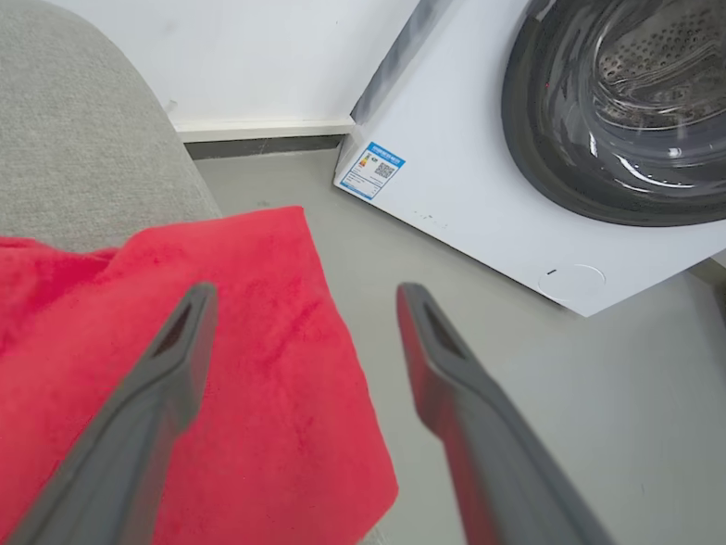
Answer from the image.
Quick one: depth of pixel (227, 101) in cm? Leave out the unit.

61.9

Point to a white washing machine, then give the depth in cm.

(450, 182), 78.7 cm

depth from camera for pixel (190, 108)
I need it in cm. Leave out the unit.

59.5

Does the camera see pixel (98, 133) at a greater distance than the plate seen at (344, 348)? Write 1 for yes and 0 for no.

plate not visible

